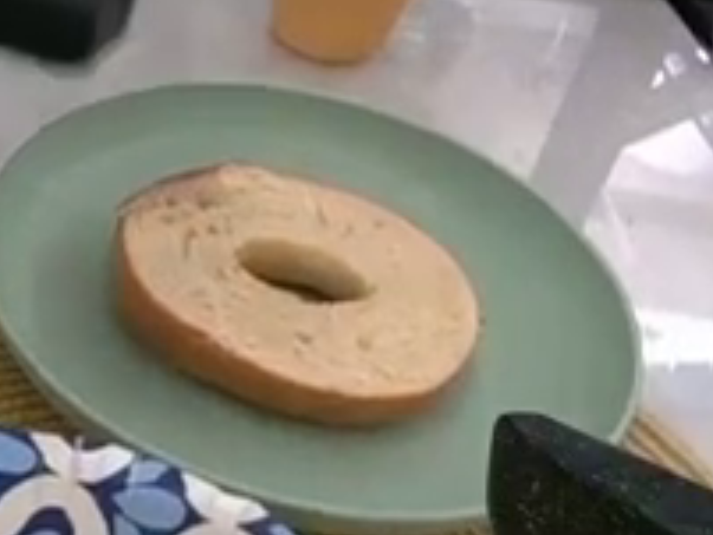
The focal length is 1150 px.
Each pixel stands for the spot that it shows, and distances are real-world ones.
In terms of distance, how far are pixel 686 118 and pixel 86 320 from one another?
34.4cm

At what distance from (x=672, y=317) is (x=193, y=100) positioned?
0.188 metres

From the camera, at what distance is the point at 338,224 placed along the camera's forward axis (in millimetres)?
372

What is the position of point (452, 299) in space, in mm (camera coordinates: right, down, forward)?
(26, 10, 357)

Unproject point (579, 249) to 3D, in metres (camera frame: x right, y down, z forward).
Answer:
(0.067, -0.006, 0.388)

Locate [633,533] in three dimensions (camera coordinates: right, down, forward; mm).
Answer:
(19, 19, 88)

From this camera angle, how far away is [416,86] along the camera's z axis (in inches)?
21.14

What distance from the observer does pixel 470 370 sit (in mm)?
363

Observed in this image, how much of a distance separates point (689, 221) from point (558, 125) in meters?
0.073

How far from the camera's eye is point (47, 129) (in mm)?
368

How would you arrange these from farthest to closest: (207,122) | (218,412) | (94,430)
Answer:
(207,122) > (218,412) > (94,430)

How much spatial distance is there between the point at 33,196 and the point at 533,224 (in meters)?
0.165

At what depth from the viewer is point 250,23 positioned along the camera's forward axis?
1.790ft

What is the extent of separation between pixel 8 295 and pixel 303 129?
0.139 meters

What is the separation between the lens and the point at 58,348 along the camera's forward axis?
0.320 metres

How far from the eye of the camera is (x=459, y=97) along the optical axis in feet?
1.764

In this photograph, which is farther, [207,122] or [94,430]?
[207,122]

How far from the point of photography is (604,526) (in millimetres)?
92

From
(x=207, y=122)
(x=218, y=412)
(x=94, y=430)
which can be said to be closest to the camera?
(x=94, y=430)

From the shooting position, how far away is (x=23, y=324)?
0.319 m

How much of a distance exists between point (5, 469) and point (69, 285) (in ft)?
0.356
